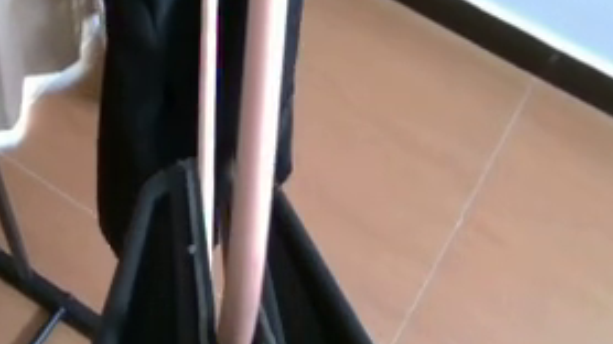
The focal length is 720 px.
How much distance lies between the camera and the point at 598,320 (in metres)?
1.379

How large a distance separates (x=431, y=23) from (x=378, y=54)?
0.150 metres

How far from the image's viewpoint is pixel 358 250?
53.35 inches

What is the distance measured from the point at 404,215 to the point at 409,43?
0.411m

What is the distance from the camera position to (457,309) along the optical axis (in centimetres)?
133.7

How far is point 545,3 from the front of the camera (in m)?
1.514

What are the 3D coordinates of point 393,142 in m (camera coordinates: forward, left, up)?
(1.487, -0.162, 0.057)

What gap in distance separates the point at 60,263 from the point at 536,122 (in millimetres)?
986

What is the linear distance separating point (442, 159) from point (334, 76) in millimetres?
276

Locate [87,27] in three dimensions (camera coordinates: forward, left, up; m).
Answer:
(1.326, 0.415, 0.276)

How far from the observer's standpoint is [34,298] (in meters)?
1.148

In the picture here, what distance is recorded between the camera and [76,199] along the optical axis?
125.7 centimetres

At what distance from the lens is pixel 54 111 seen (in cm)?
133.9

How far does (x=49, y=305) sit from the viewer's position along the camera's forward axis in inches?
44.93

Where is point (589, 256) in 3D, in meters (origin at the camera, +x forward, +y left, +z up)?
(1.440, -0.507, -0.160)

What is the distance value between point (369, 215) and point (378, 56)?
37.6 cm

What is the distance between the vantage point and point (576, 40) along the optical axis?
1542 millimetres

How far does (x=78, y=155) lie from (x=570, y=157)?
959mm
